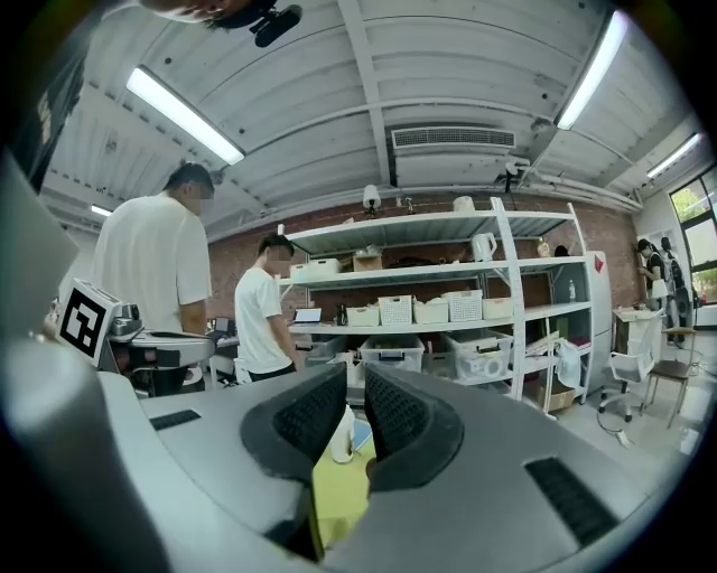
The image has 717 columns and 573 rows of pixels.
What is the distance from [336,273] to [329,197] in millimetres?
1289

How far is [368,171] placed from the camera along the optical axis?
2.002 meters

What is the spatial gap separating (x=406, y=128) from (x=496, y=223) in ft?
4.179

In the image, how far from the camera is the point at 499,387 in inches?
41.07

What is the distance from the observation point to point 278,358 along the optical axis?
35.82 inches

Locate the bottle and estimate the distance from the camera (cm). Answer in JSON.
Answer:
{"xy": [342, 434], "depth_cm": 41.4}

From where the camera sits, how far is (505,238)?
106.7cm

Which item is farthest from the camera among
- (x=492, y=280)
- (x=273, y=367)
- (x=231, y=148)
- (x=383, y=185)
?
(x=383, y=185)

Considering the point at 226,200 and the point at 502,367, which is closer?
the point at 502,367

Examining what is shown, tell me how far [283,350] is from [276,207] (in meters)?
2.253

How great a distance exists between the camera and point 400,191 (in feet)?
6.121

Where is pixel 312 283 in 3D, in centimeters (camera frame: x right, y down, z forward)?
(-41.8, 0.9, 151.8)

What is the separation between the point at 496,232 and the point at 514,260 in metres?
0.608

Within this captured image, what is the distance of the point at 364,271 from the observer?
1301 mm

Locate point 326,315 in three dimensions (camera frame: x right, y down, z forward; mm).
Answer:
(-375, 389, 1998)

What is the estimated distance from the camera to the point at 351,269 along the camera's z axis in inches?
65.62

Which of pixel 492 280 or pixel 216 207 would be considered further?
pixel 216 207

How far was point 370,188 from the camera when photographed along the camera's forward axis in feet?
4.708
